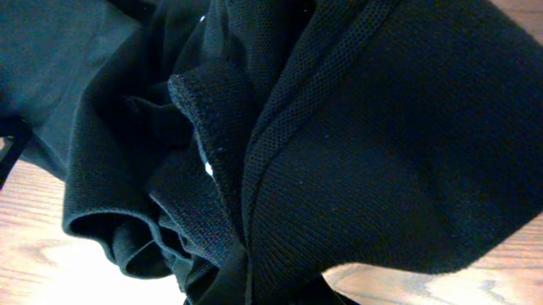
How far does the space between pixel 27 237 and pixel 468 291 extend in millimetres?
490

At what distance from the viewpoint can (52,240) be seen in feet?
0.975

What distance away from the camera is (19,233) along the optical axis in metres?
0.295

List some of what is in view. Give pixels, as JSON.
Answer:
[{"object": "stitched hem", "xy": [204, 119]}]

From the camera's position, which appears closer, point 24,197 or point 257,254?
point 257,254

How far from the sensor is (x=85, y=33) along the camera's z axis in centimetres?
19.9

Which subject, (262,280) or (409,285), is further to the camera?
(409,285)

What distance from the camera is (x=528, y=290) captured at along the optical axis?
29.9 centimetres

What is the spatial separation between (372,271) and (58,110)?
33.0cm

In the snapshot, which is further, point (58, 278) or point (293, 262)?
point (58, 278)

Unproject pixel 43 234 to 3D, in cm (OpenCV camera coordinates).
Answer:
(-24.3, 9.0, 29.4)

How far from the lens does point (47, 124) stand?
216 millimetres

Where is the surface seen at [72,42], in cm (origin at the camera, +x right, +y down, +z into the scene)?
(-14.4, -8.0, 20.1)

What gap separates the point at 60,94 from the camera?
0.691ft

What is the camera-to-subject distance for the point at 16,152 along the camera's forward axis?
7.83 inches

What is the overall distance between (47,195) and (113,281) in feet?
0.419

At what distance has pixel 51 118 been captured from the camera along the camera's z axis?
8.45 inches

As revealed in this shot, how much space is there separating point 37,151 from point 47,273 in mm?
190
